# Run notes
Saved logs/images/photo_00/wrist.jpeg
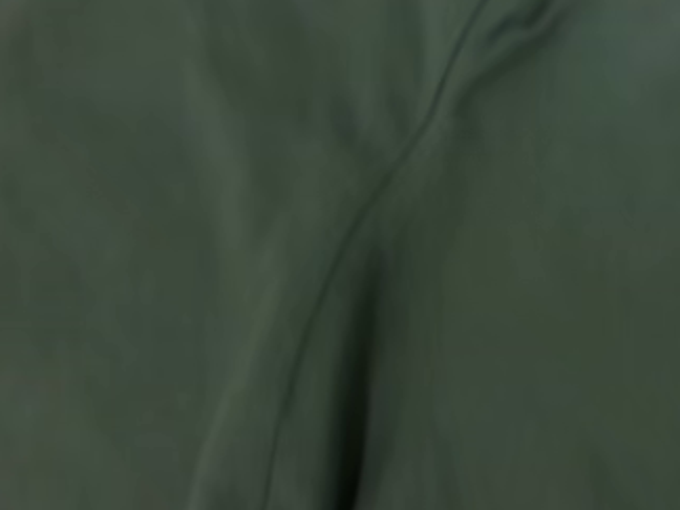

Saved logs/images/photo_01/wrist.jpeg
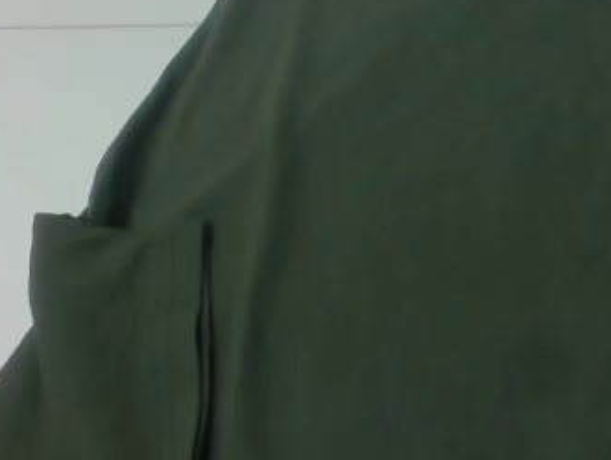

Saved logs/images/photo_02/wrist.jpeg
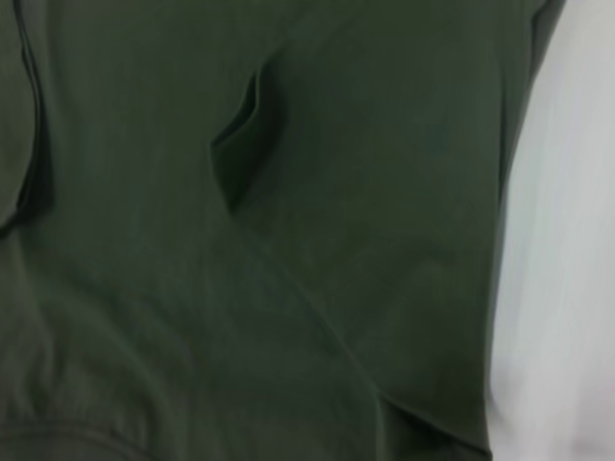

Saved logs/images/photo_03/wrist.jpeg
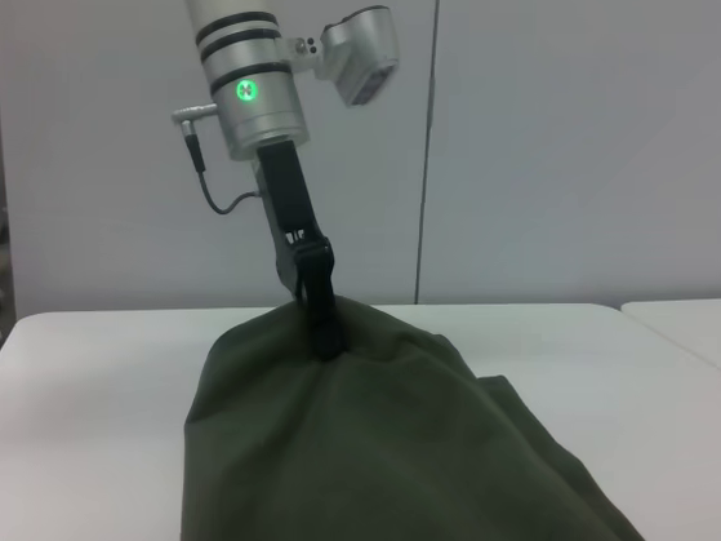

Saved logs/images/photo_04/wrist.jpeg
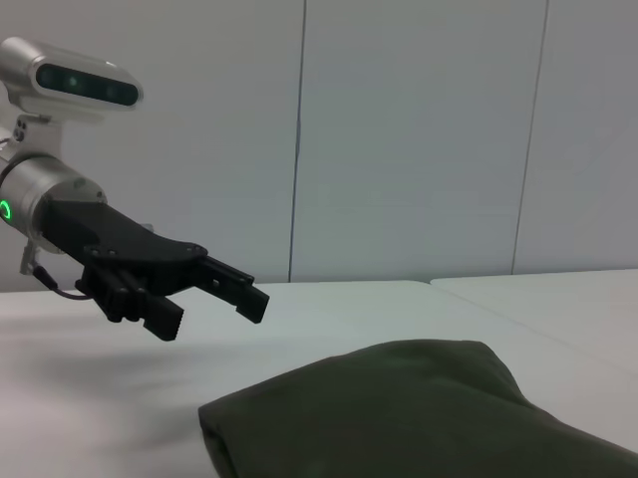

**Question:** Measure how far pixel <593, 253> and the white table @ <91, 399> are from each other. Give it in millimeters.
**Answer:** 898

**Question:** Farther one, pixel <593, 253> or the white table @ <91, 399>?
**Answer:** pixel <593, 253>

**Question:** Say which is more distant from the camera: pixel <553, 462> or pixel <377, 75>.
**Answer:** pixel <377, 75>

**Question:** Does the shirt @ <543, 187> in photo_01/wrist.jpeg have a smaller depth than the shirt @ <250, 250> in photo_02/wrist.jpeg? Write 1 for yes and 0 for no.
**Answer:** 0

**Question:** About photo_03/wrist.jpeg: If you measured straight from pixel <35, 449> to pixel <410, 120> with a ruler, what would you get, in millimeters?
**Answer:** 458

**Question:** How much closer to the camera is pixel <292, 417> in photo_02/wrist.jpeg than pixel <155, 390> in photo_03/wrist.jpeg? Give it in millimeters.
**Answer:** 287

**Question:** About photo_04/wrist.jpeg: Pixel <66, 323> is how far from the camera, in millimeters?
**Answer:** 606

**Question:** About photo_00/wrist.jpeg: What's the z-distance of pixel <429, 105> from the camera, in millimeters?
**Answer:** 254

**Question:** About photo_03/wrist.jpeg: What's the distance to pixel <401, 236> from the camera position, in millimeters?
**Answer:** 799

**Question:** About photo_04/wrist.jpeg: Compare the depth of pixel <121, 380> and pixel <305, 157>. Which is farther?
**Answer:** pixel <305, 157>

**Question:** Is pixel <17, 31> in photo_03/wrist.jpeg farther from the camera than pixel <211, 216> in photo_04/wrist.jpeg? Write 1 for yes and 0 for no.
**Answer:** 0

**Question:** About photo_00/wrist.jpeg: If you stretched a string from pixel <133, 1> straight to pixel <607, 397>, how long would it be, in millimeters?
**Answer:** 151

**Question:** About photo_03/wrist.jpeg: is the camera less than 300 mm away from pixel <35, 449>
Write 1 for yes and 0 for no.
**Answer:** 0

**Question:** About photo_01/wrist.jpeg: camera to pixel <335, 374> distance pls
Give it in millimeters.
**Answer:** 378

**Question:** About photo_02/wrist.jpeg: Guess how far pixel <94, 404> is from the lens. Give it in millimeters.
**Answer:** 325

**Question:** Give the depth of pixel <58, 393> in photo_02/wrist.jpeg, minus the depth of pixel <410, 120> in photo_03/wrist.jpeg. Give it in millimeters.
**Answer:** -428

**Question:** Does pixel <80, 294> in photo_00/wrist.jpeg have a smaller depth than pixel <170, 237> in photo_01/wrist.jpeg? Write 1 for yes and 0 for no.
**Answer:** 1

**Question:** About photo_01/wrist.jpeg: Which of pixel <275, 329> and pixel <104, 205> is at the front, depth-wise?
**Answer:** pixel <275, 329>

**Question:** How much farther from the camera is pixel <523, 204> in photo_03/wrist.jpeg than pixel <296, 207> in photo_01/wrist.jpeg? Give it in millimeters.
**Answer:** 377

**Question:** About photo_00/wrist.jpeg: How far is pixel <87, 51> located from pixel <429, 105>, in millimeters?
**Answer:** 94

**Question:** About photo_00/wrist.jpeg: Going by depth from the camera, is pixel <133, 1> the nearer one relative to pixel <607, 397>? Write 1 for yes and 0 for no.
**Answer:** 0

